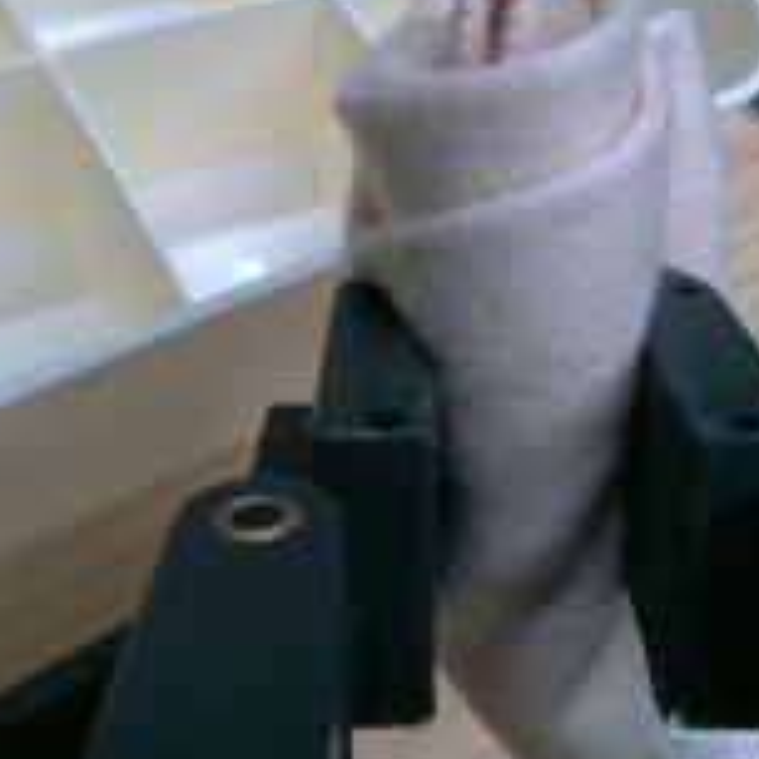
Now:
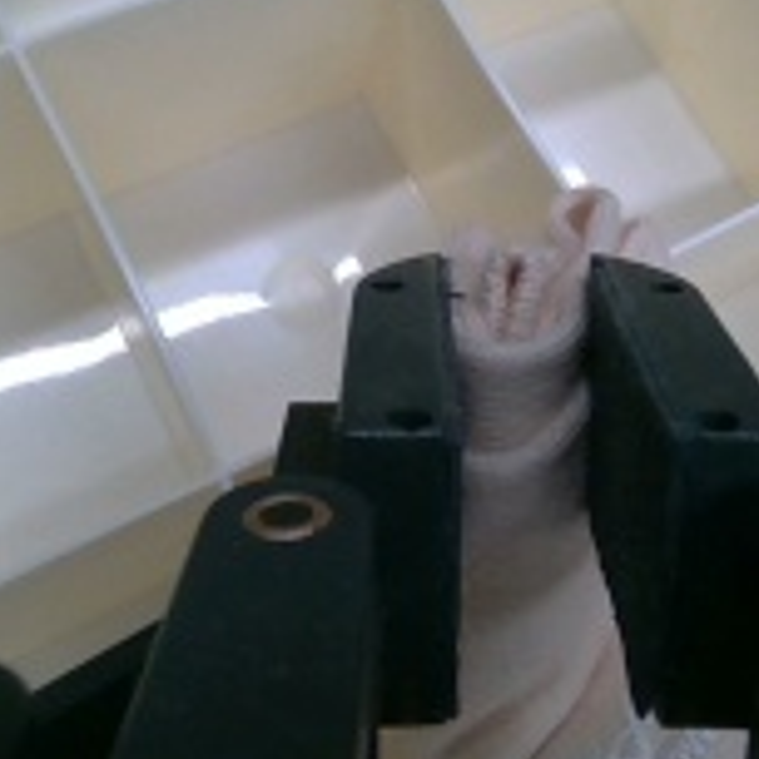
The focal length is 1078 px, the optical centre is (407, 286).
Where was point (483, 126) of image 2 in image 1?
out of view
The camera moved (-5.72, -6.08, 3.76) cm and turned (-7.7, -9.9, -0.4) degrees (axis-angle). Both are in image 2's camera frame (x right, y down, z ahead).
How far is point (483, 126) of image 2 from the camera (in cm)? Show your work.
In image 1: out of view, so can't triangulate
Depth ≈ 15.7 cm
